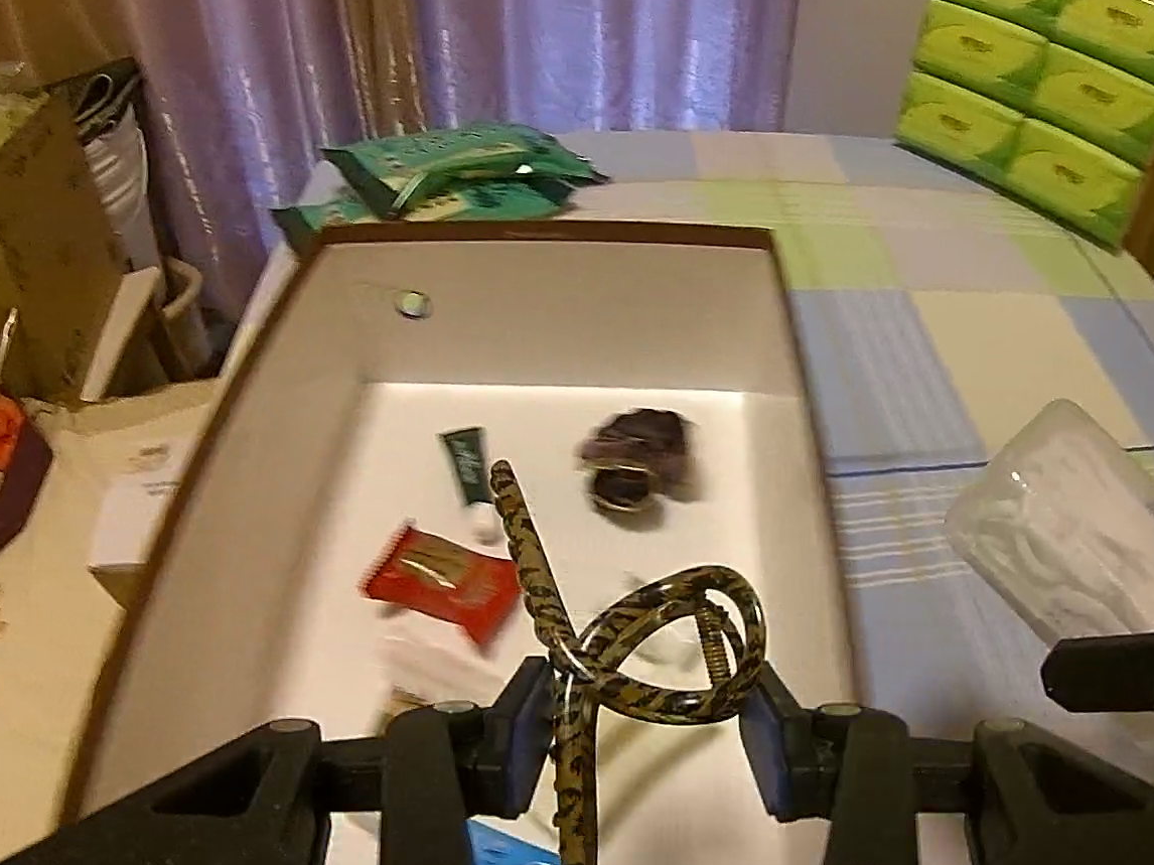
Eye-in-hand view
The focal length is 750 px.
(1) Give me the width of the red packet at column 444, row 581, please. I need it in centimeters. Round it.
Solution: 4 centimeters
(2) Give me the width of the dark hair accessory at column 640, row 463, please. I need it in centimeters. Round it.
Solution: 5 centimeters
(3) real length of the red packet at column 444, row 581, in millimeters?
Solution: 69 millimeters
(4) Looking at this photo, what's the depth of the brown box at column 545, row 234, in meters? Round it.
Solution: 0.37 meters
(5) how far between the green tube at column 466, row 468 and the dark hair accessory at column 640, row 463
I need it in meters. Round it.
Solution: 0.10 meters
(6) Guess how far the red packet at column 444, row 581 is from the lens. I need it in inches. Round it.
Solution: 13 inches
